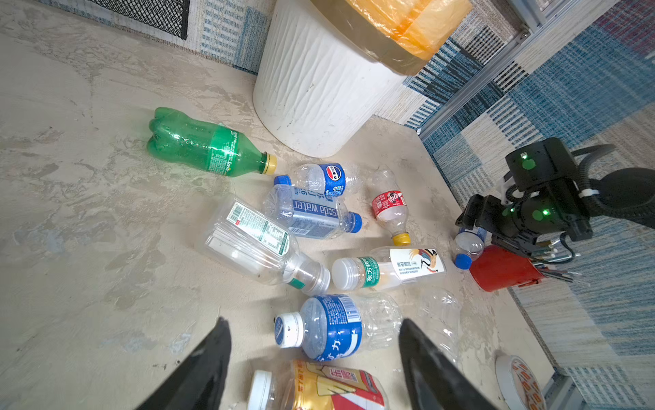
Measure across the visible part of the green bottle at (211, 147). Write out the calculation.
Physical span ≈ 5.8 cm
Edges: (204, 170), (219, 125)
Span in the image = √((219 - 204)² + (170 - 125)²) = 47 px
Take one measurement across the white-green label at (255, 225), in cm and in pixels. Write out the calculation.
Physical span ≈ 7.5 cm
Edges: (231, 209), (288, 247)
Span in the image = √((288 - 231)² + (247 - 209)²) = 69 px
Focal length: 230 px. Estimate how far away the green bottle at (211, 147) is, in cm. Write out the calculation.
Distance = focal length · physical span / span in the image = 230 · 5.8 / 47 = 28.4 cm
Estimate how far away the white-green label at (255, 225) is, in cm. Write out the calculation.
Distance = focal length · physical span / span in the image = 230 · 7.5 / 69 = 25.0 cm
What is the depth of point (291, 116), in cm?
39.0
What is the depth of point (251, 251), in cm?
24.1
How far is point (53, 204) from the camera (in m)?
0.226
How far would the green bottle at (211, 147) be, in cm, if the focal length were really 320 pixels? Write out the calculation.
Distance = focal length · physical span / span in the image = 320 · 5.8 / 47 = 39.5 cm
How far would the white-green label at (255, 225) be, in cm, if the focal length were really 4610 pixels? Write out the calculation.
Distance = focal length · physical span / span in the image = 4610 · 7.5 / 69 = 501.1 cm
